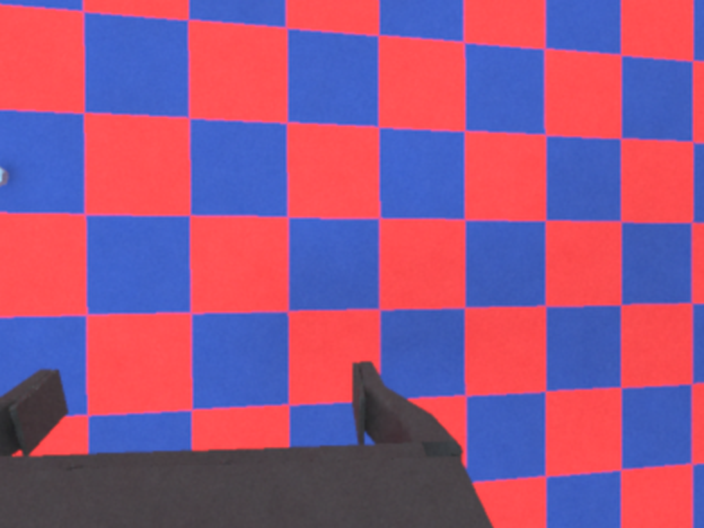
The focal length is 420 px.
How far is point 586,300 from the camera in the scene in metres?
0.277

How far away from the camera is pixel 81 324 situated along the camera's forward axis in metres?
0.214

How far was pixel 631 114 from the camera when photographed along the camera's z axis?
0.940 ft

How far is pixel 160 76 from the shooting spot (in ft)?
0.741

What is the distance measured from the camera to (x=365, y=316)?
9.70 inches

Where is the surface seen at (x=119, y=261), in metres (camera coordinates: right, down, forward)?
(-0.127, -0.001, 0.219)

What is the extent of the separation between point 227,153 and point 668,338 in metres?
0.308

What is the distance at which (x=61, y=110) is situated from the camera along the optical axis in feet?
0.705

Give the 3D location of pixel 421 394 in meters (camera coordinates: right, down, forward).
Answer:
(0.041, 0.080, 0.252)

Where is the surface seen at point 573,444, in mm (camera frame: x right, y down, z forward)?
(141, 117, 273)

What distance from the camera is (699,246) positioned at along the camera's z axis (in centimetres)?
29.5

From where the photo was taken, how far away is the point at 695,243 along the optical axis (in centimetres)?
29.5

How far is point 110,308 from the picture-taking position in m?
0.217
